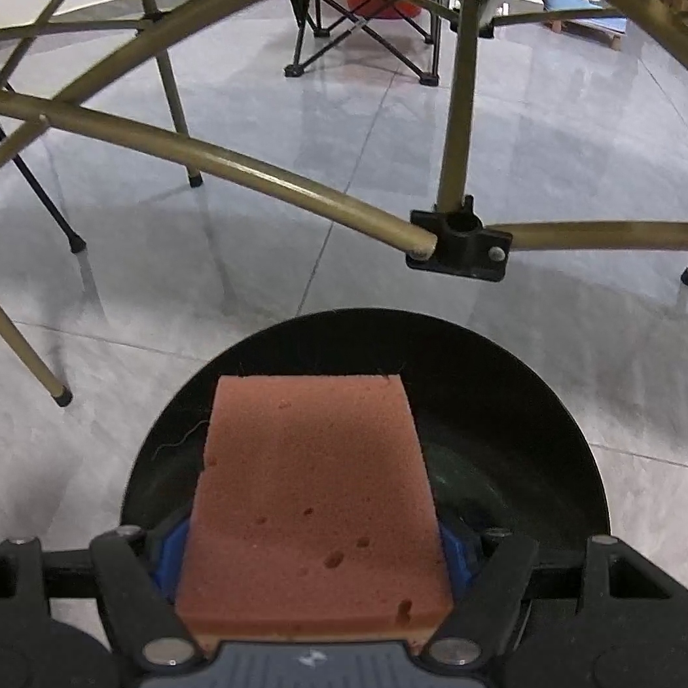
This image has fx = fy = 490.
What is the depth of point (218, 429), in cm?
14.7
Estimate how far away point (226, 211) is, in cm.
69.9
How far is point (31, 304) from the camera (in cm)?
64.0
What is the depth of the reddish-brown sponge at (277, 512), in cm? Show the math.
Actual size ~ 6.3 cm
Edge pixels: (190, 514), (436, 510)
Size in pixels = sqrt((436 - 190)**2 + (514 - 510)**2) = 246 px
Depth = focal length * actual size / size in pixels = 490 * 6.3 / 246 = 12.5 cm
